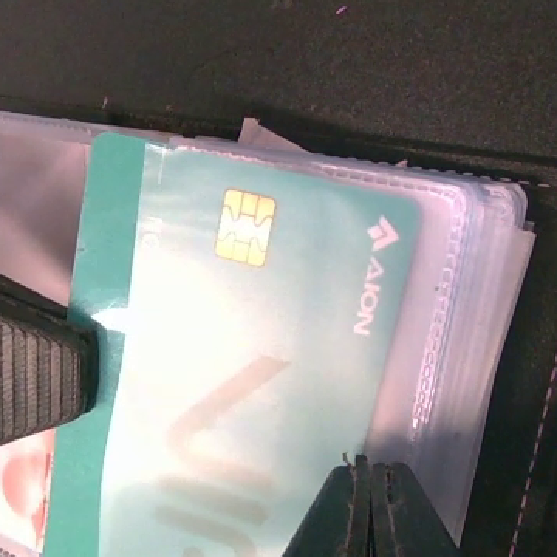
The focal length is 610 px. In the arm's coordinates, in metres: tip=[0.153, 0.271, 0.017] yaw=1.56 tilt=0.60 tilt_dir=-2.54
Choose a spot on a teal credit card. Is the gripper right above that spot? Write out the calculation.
Teal credit card: at (252, 347)
Spot straight below the gripper: (395, 477)
Offset right in the image ≈ -0.019 m
Offset up in the image ≈ 0.023 m
Image right, in the arm's axes = (cos(yaw), sin(yaw)) = (cos(1.56), sin(1.56)) = (0.011, 1.000)
Image up, in the arm's axes = (-sin(yaw), cos(yaw)) = (-1.000, 0.011)
Move = offset right * image right + offset up * image up = -0.019 * (0.011, 1.000) + 0.023 * (-1.000, 0.011) = (-0.023, -0.019) m
Target = tip + move = (0.153, 0.271) + (-0.023, -0.019) = (0.130, 0.252) m
Length of the move = sqrt((-0.023)^2 + (-0.019)^2) = 0.030 m
Lined up (within 0.02 m)? 0.030 >= 0.02, so no
